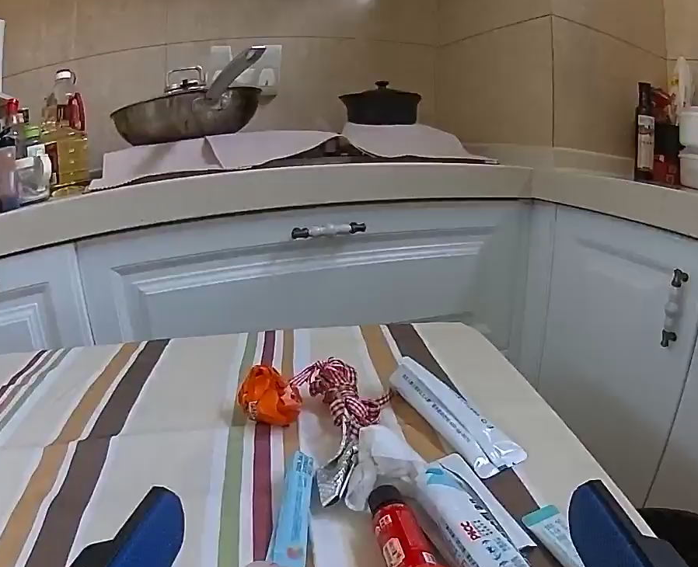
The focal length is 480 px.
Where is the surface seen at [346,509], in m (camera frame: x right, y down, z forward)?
(-0.003, 0.132, 0.258)

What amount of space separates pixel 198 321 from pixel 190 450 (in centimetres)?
42.6

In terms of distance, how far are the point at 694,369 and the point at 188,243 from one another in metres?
0.776

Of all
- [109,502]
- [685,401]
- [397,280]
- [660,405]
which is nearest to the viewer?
[109,502]

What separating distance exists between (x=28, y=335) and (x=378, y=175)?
606 millimetres

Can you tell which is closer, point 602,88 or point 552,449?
point 552,449

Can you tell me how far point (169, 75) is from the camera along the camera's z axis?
2.901 ft

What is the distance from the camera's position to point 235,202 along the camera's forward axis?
68.7 centimetres

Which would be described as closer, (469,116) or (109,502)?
(109,502)

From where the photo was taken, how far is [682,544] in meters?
0.402

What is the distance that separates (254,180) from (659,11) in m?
1.192

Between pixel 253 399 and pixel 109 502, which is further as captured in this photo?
pixel 253 399

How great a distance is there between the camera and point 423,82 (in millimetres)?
1327

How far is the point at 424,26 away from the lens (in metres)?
1.282

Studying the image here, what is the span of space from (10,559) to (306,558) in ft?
0.624

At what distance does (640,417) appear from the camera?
2.170 ft

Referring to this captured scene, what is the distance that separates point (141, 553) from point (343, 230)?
0.682m

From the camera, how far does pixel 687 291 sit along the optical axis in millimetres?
565

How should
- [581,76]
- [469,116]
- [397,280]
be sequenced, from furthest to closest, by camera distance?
[469,116] > [581,76] > [397,280]

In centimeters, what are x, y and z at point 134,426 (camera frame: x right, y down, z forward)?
(-17.9, 11.2, 35.3)

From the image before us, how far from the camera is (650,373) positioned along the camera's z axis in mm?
639

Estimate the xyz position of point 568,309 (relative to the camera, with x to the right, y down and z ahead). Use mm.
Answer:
(406, 39, 820)

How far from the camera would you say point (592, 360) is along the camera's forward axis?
76.8 centimetres
